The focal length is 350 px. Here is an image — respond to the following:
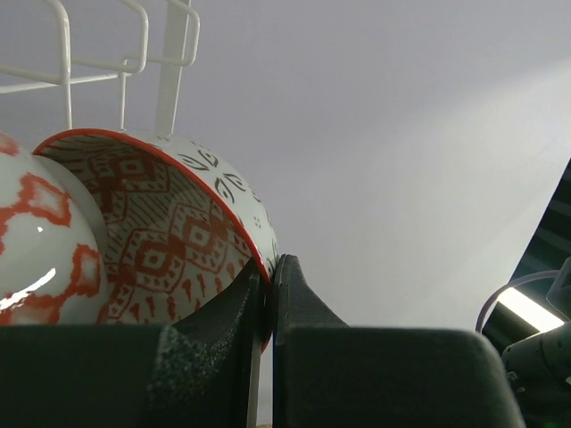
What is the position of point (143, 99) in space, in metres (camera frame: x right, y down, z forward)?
(-0.170, -0.140, 0.406)

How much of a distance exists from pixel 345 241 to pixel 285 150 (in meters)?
0.188

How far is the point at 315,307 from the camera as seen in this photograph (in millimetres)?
89

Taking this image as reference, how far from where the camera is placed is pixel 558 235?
2.083m

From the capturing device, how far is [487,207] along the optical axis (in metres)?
0.636

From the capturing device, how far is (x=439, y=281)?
2.237 feet

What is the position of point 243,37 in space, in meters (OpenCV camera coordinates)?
(-0.054, -0.212, 0.408)

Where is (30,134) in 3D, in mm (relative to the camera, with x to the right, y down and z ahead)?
(-287, -94, 384)

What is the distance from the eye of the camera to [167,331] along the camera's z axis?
3.6cm

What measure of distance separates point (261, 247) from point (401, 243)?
529 millimetres

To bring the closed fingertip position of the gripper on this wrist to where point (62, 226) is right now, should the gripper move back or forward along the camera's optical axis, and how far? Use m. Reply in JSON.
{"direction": "back", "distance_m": 0.038}

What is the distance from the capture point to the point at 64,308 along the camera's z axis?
4.31 inches

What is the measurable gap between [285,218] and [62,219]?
0.415 meters

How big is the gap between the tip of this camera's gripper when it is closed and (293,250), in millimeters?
402

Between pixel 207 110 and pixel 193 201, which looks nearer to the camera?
pixel 193 201

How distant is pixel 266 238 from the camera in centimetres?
13.1

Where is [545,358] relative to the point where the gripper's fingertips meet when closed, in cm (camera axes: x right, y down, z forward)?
(21.4, 9.4, 13.0)

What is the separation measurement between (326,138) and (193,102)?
0.185m

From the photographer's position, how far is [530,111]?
57.2 centimetres

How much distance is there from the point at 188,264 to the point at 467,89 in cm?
51.9

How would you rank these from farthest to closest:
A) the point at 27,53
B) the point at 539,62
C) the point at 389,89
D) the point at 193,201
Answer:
the point at 539,62 > the point at 389,89 > the point at 27,53 > the point at 193,201

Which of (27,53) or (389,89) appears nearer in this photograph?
(27,53)

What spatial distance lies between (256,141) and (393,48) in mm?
222

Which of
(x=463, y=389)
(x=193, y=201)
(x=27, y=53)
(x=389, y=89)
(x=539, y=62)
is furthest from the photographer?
(x=539, y=62)

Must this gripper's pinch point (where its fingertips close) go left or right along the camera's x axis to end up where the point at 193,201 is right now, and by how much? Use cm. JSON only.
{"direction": "left", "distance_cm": 3.7}

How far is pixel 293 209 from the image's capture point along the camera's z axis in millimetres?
520

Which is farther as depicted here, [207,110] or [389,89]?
[389,89]
